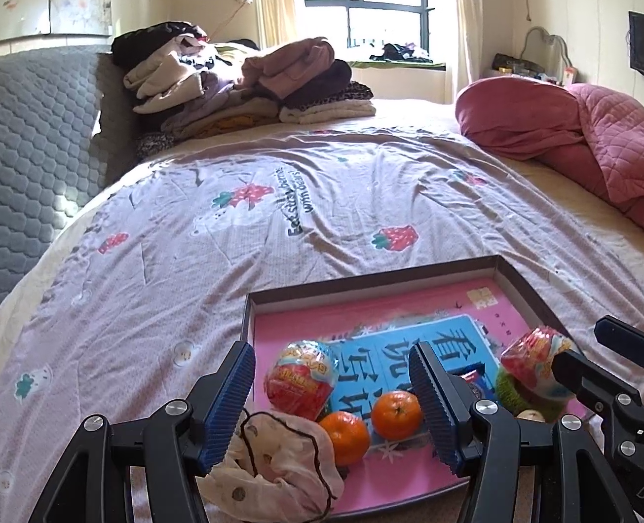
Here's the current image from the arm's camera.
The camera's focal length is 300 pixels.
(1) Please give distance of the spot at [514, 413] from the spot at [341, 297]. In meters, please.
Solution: Approximately 0.212 m
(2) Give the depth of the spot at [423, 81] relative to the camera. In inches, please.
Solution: Approximately 96.2 in
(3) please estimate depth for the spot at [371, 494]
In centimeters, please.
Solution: Approximately 16.8 cm
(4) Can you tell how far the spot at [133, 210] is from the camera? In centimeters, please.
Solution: Approximately 55.7 cm
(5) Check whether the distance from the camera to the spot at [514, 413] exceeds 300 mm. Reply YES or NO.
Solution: NO
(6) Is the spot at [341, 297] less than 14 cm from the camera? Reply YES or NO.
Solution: NO
